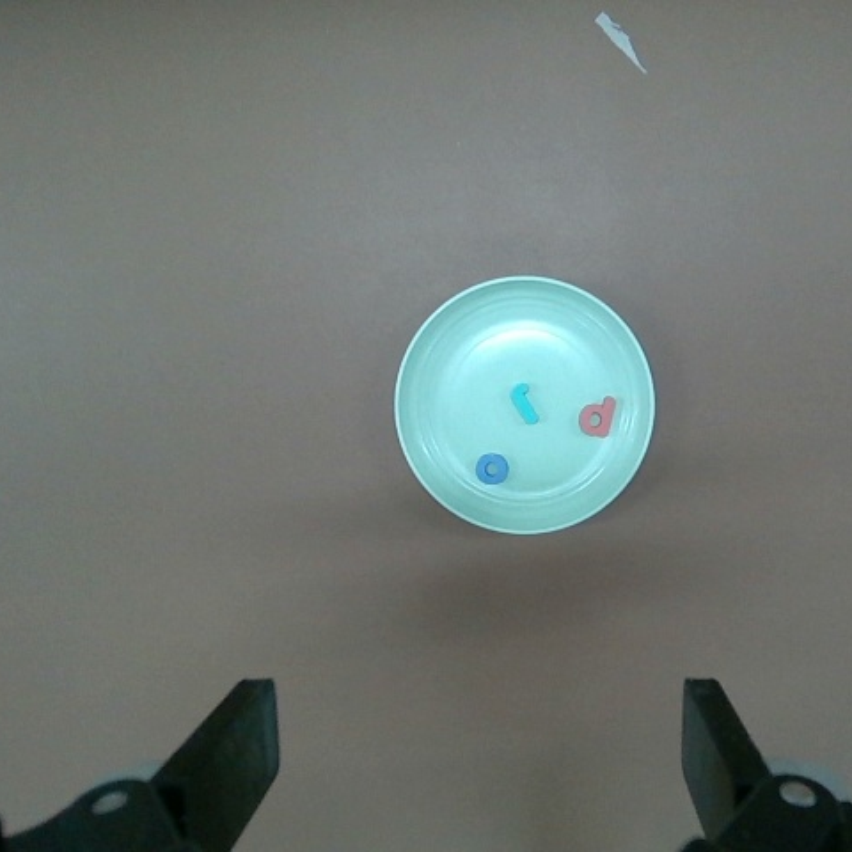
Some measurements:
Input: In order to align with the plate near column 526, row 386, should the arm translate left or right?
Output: right
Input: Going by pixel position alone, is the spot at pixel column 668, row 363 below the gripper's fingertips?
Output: no
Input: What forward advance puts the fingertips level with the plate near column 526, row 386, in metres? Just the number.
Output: 0.382
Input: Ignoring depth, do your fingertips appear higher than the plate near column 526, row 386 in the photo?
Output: no
